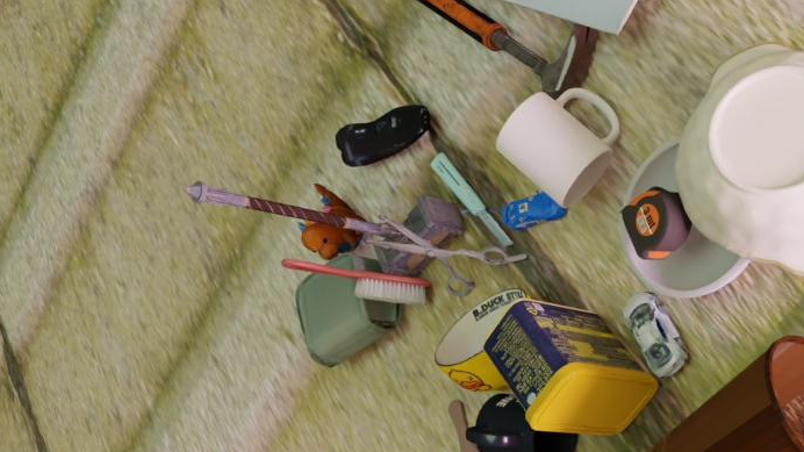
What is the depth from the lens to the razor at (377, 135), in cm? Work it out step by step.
Opposite edges: (338, 150), (430, 117)
Physical size across the line of sight ≈ 11.6 cm
Size in pixels = √((430 − 338)² + (150 − 117)²) = 98 px
Focal length ≈ 1070 px
Distance = focal length × physical size ÷ size in pixels = 1070 × 11.6 ÷ 98 = 126.7 cm
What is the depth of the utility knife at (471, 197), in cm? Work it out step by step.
Opposite edges: (435, 156), (506, 247)
Physical size across the line of sight ≈ 12.9 cm
Size in pixels = √((506 − 435)² + (247 − 156)²) = 115 px
Distance = focal length × physical size ÷ size in pixels = 1070 × 12.9 ÷ 115 = 120.0 cm
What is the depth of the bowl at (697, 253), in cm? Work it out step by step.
Opposite edges: (645, 160), (721, 289)
Physical size across the line of sight ≈ 13.5 cm
Size in pixels = √((721 − 645)² + (289 − 160)²) = 150 px
Distance = focal length × physical size ÷ size in pixels = 1070 × 13.5 ÷ 150 = 96.3 cm
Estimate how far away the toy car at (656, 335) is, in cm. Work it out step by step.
Opposite edges: (634, 294), (675, 374)
Physical size across the line of sight ≈ 8.5 cm
Size in pixels = √((675 − 634)² + (374 − 294)²) = 90 px
Distance = focal length × physical size ÷ size in pixels = 1070 × 8.5 ÷ 90 = 101.1 cm
